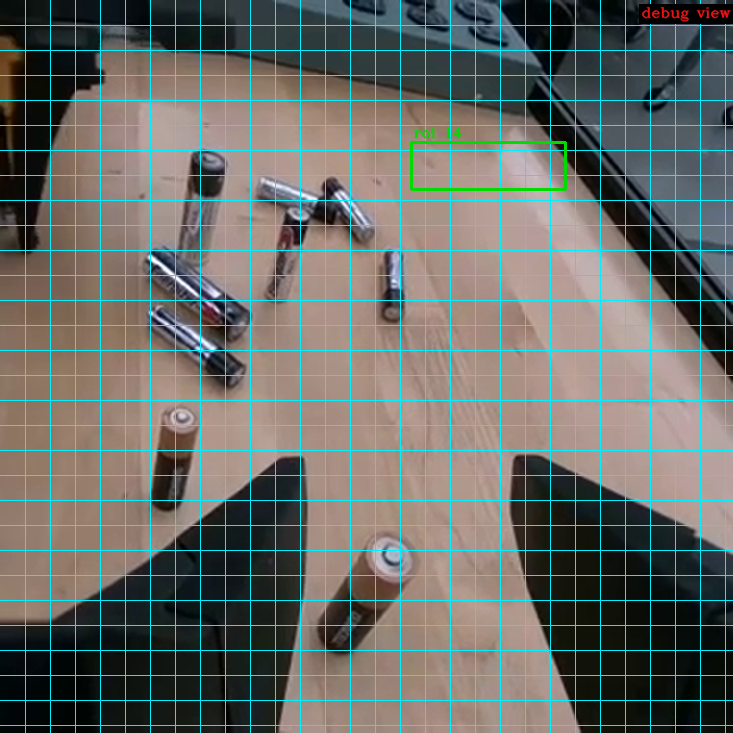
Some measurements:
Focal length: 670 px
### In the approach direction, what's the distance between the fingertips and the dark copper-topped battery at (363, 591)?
0.04m

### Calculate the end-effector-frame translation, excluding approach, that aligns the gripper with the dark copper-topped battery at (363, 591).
0.01m to the left / 0.06m down

